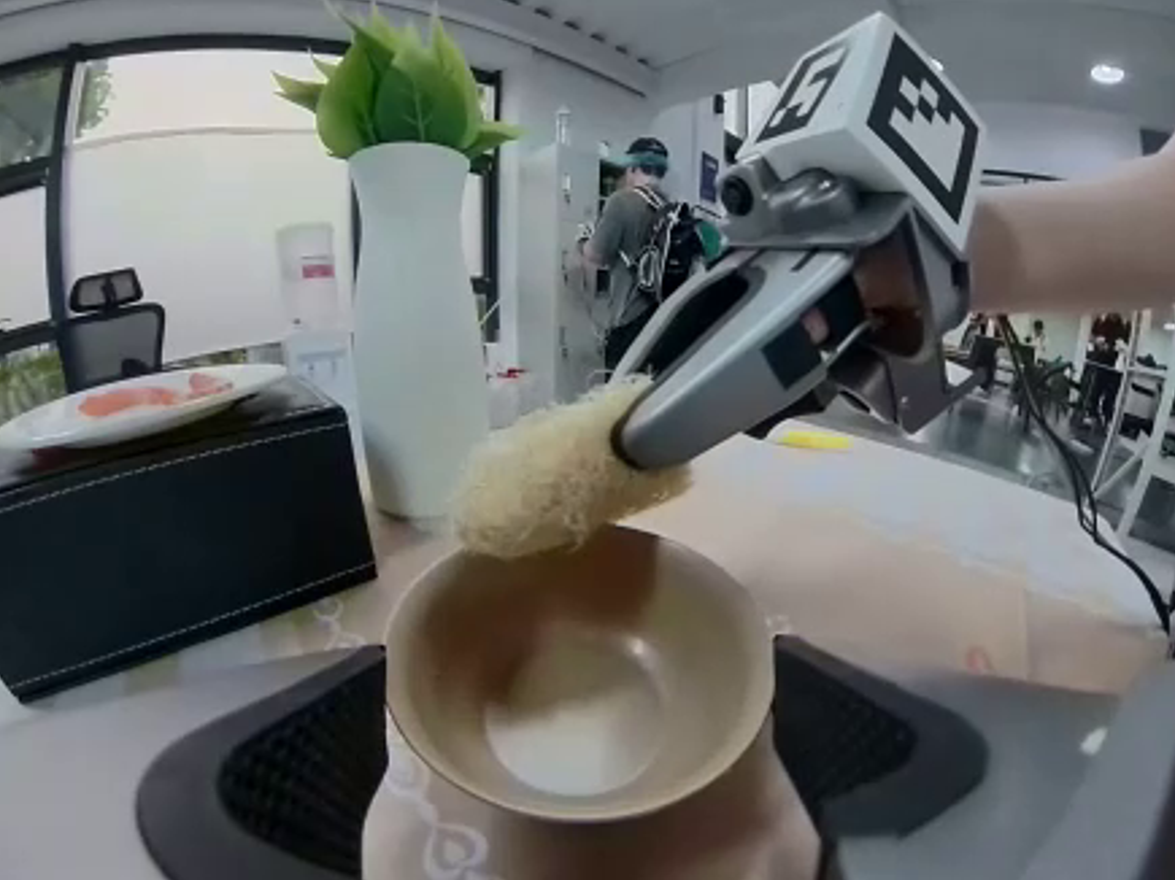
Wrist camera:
The estimated width of the white plant vase at (417, 327) is 8 centimetres.
Of the white plant vase at (417, 327) and the bowl at (590, 681), the more distant from the viewpoint is the white plant vase.
